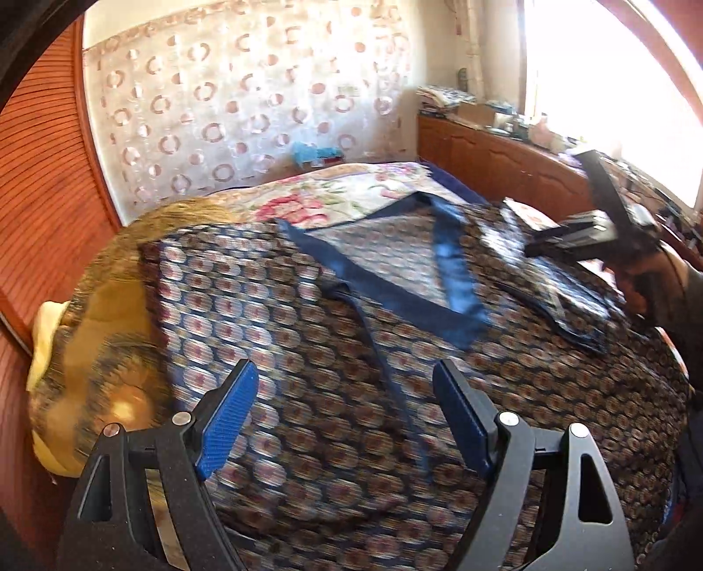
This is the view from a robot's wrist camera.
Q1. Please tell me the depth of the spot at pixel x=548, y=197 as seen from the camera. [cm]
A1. That's 104 cm.

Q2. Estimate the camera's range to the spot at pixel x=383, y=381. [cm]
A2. Close to 18 cm.

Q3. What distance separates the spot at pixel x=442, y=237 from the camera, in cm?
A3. Roughly 31 cm from the viewpoint.

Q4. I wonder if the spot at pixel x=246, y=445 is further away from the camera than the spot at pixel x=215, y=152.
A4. No.

